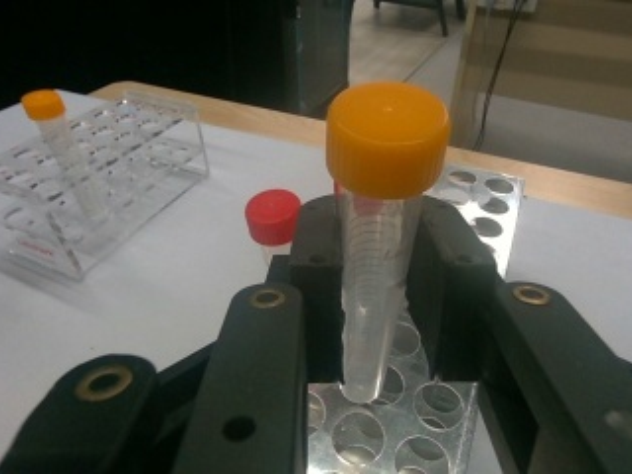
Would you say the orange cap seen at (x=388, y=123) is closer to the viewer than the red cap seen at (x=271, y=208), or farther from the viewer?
Closer
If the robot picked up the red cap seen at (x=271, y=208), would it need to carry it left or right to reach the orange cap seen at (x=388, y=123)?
Right
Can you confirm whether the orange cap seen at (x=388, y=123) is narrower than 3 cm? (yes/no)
Yes
